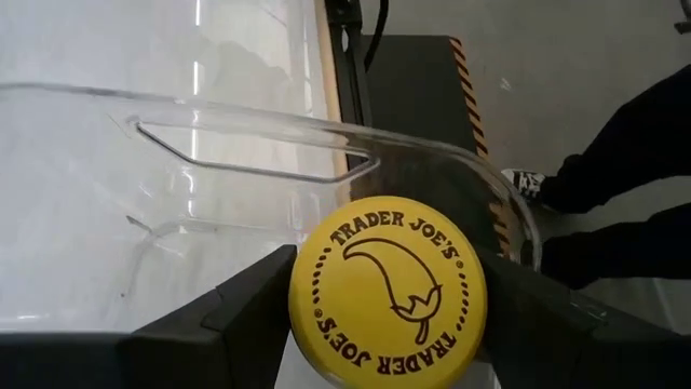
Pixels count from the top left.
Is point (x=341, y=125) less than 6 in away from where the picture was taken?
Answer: no
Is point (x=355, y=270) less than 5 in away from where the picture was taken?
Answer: yes
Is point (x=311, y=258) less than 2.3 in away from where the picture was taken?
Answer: no
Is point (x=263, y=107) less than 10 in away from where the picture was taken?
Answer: yes
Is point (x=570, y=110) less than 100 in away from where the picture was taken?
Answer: yes
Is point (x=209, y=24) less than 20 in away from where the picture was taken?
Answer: yes
